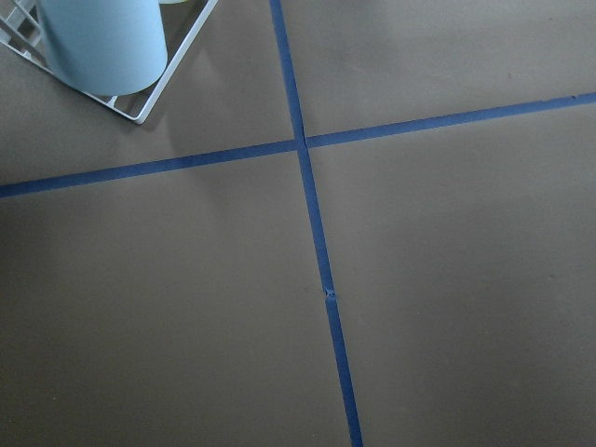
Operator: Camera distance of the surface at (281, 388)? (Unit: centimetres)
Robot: 36.3 cm
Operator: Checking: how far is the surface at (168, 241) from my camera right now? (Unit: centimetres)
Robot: 35.9 cm
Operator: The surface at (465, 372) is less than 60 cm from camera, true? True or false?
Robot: True
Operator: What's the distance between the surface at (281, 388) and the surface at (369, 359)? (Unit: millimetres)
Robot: 78 mm
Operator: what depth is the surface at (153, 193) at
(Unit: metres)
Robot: 0.359 m
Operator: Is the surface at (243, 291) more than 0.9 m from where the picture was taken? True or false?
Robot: False
